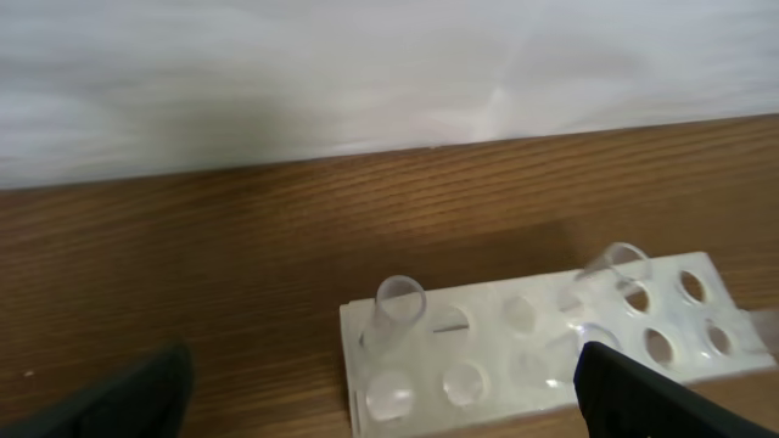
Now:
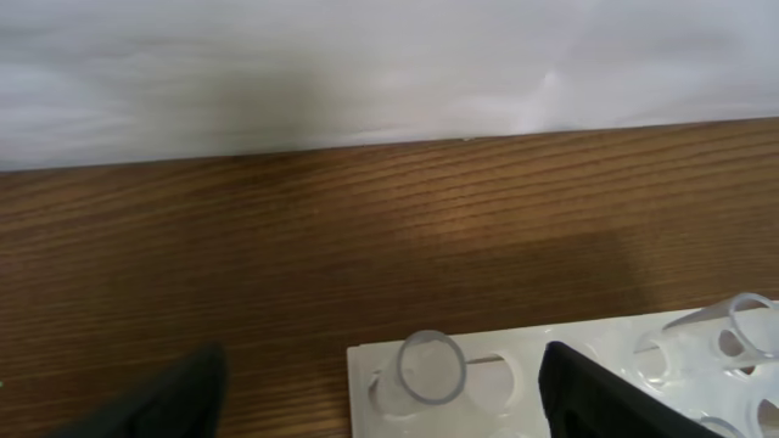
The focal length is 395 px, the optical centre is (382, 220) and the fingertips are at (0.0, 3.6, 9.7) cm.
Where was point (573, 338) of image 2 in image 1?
[513, 292]
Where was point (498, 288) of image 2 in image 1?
[464, 272]
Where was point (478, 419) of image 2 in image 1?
[443, 352]
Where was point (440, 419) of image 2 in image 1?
[414, 353]
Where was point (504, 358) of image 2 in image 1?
[460, 309]
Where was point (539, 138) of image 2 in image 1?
[495, 144]
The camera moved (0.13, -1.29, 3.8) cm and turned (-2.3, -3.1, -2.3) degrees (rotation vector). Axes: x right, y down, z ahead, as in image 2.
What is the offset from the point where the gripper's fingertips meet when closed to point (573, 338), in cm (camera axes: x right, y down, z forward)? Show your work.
In image 1: (513, 292)
Lens distortion: small
With the camera's turn undone = (513, 292) rotated by (2.3, 3.1, 2.3) degrees = (533, 283)
Parallax in y = 283 − 338 = -55 px
Pixels from centre = 283 − 220 = 63 px
Depth = (focal length × move down − pixels from centre × move ahead) ÷ parallax = (395 × (-1.29) − 63 × 3.8) ÷ (-55) = (-509.55 − 239.4) ÷ (-55) = -748.95 ÷ (-55) = 13.6 cm
Right of the camera = (x − centre x) × depth ÷ focal length = (573 − 382) × 13.6 ÷ 395 = 6.6 cm
Down from the camera = (y − centre y) × depth ÷ focal length = (338 − 220) × 13.6 ÷ 395 = 4.1 cm
Offset = (right, down, depth) − fingertips = (6.6, 4.1, 13.6) − (0.0, 3.6, 9.7) = (6.6, 0.5, 3.9) cm
Is that point where the fingertips would close? no
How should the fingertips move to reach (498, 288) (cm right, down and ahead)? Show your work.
In image 1: (464, 272)
Lens distortion: small
With the camera's turn undone = (464, 272) rotated by (2.3, 3.1, 2.3) degrees = (484, 260)
Parallax in y = 260 − 288 = -28 px
Pixels from centre = 260 − 220 = 40 px
Depth = (focal length × move down − pixels from centre × move ahead) ÷ parallax = (395 × (-1.29) − 40 × 3.8) ÷ (-28) = (-509.55 − 152) ÷ (-28) = -661.55 ÷ (-28) = 23.6 cm
Right of the camera = (x − centre x) × depth ÷ focal length = (498 − 382) × 23.6 ÷ 395 = 6.9 cm
Down from the camera = (y − centre y) × depth ÷ focal length = (288 − 220) × 23.6 ÷ 395 = 4.1 cm
Offset = (right, down, depth) − fingertips = (6.9, 4.1, 23.6) − (0.0, 3.6, 9.7) = (6.9, 0.5, 13.9) cm
Is that point where the fingertips would close? no
